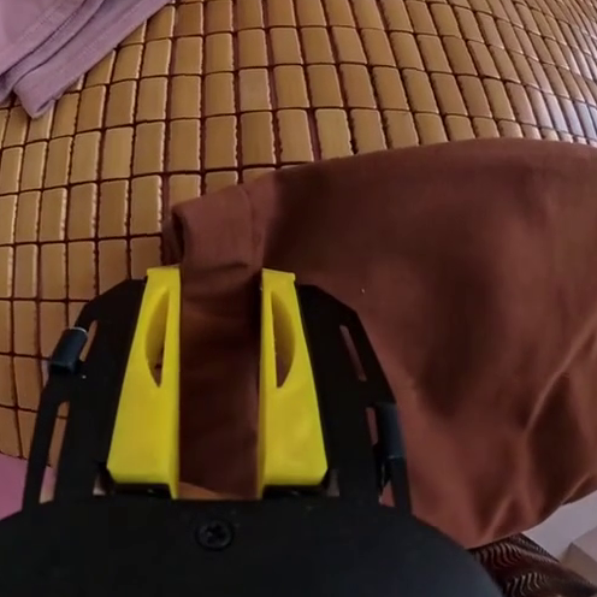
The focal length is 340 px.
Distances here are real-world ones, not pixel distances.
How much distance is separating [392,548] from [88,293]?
20.2 cm

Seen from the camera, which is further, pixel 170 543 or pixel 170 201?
pixel 170 201

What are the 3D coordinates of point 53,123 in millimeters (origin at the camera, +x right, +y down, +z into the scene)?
(-175, -128, 182)

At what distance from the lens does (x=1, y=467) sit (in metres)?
0.18

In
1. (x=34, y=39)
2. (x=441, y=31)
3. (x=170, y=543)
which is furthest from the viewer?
(x=441, y=31)

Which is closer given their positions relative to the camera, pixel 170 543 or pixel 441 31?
pixel 170 543

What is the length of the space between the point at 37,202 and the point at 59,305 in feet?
0.24

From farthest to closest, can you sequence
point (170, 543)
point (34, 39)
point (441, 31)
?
point (441, 31), point (34, 39), point (170, 543)

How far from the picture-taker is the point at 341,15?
204 millimetres

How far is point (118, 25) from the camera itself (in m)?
0.18

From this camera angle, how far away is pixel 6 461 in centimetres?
17.6

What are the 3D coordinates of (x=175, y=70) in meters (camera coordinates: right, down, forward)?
(-0.080, -0.159, 0.191)

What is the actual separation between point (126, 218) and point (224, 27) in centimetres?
16.2

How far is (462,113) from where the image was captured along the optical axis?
21.1 cm

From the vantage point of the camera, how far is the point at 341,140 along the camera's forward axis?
0.20 meters

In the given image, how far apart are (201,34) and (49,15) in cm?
12.7

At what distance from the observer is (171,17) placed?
0.19m

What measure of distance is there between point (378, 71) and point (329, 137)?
0.07 m

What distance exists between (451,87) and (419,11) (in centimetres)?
8.0

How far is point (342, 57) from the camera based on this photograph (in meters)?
0.20

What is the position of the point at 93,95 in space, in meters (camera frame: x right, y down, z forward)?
(-0.141, -0.145, 0.183)

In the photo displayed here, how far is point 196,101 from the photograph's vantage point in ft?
0.63

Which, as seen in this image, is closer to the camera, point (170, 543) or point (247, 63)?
point (170, 543)
